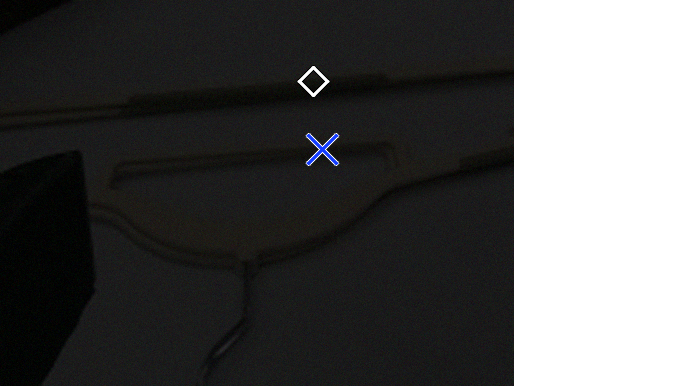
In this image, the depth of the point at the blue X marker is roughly 31.8 cm.
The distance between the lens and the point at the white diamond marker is 35.1 cm.
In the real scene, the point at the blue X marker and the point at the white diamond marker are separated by 5.3 cm, point to point.
